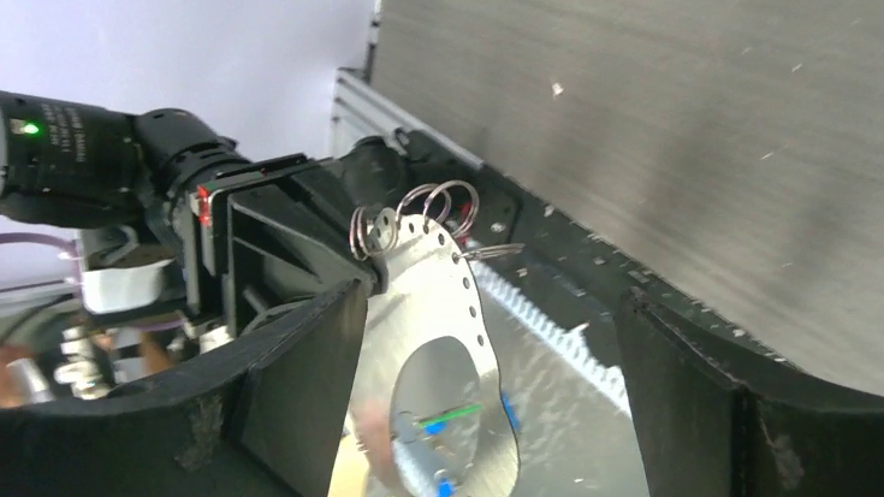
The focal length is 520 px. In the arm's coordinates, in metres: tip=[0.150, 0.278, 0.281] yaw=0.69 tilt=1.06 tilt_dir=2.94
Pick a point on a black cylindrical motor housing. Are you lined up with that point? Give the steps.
Black cylindrical motor housing: pixel (67, 151)
Where the gripper would land if it went straight down: (806, 225)
Offset right in the picture ≈ -0.217 m
Offset up in the picture ≈ 0.044 m
Picture right, in the arm's axes = (cos(yaw), sin(yaw)) = (cos(0.69), sin(0.69)) = (0.771, 0.637)
Picture up, in the arm's axes = (-sin(yaw), cos(yaw)) = (-0.637, 0.771)
Move = offset right · picture right + offset up · picture up = -0.217 · (0.771, 0.637) + 0.044 · (-0.637, 0.771) = (-0.195, -0.104) m
New position = tip + move = (0.150, 0.278) + (-0.195, -0.104) = (-0.045, 0.174) m
Distance to move = √((-0.195)² + (-0.104)²) = 0.221 m
Lined up (within 0.02 m)? 0.221 ≥ 0.02, so no
